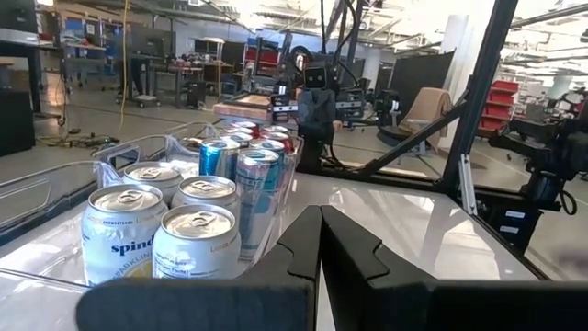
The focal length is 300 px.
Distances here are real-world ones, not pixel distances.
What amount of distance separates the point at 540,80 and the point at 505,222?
172.37 inches

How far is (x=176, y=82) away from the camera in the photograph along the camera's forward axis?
439.6 centimetres

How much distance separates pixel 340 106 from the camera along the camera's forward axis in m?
0.600

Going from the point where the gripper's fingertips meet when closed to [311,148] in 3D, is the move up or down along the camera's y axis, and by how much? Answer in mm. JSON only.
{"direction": "up", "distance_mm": 71}

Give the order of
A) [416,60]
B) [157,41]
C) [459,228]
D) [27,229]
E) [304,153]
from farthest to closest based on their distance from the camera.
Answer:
[157,41]
[416,60]
[304,153]
[459,228]
[27,229]

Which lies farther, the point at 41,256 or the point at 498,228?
the point at 498,228

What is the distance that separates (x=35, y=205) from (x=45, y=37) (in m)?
4.680

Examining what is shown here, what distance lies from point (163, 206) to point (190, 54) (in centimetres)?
473.2

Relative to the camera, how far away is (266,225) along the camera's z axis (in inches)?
15.11

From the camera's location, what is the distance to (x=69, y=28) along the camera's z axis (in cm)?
394.4

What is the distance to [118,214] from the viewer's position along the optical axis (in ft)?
0.763

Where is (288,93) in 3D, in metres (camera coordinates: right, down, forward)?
(-0.017, -0.155, 0.618)

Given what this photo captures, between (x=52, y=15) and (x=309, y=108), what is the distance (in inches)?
189.50

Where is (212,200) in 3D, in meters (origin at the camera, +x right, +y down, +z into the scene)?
(-0.078, 0.030, 0.277)

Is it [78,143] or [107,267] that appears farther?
[78,143]

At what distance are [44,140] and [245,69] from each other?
2552 mm

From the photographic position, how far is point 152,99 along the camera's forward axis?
439.8 centimetres

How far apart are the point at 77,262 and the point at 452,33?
15.557 ft

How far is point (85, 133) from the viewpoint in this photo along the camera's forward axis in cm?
334.9

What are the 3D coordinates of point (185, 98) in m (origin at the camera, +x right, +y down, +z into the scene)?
(-1.694, -1.058, 4.530)

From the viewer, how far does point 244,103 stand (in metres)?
1.955

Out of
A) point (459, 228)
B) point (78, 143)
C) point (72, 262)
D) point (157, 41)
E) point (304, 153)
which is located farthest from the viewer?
point (157, 41)

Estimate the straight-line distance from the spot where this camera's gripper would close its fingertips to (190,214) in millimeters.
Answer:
169

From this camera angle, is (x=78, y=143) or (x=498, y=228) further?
(x=78, y=143)

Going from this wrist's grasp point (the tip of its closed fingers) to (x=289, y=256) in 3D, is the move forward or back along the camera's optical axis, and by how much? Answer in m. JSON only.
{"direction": "back", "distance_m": 0.042}

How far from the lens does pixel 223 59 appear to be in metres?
4.404

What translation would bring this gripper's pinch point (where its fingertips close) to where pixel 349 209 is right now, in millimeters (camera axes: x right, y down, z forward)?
(104, 69, 528)
